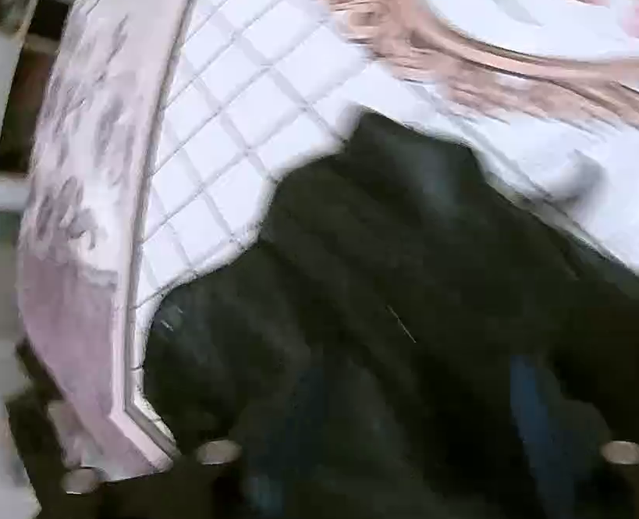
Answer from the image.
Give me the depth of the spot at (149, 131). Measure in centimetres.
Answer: About 50.8 centimetres
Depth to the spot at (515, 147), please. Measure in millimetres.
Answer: About 236 millimetres
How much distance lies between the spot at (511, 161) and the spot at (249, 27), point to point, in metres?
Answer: About 0.278 metres
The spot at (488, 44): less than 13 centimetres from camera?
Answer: No
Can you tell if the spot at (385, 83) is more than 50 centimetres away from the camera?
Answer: No
